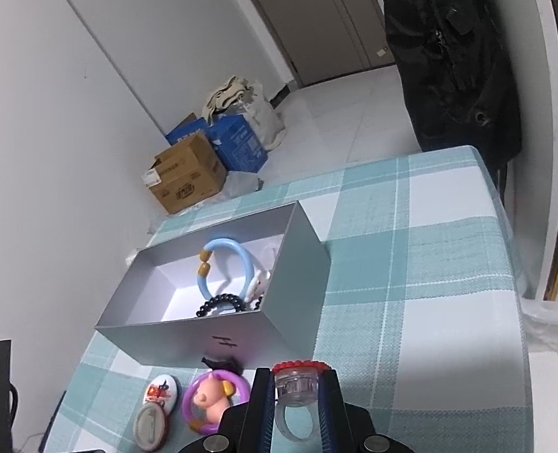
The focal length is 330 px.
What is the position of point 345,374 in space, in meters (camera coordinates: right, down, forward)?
(0.040, 0.087, 0.179)

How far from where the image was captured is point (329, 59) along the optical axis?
2.303 metres

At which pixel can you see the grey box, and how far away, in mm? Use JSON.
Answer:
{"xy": [234, 335], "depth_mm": 185}

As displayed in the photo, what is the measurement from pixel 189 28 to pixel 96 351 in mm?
1910

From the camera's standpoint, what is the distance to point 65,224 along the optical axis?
100.9cm

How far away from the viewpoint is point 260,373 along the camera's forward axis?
106 millimetres

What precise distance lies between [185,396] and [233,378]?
42 mm

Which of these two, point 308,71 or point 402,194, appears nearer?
point 402,194

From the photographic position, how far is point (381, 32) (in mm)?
2011

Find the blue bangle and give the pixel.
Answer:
(227, 265)

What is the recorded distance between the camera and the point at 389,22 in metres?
0.357

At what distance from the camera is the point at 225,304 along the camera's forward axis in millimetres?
266

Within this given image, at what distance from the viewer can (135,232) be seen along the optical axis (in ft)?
4.151

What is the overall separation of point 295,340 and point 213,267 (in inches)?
5.53

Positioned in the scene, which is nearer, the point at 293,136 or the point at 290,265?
the point at 290,265

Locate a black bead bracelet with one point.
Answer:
[221, 306]

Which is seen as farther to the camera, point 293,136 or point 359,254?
point 293,136

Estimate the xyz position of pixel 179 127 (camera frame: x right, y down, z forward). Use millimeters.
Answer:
(-467, -486, 1474)

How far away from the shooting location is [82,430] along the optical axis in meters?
0.243

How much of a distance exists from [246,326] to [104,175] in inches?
48.47
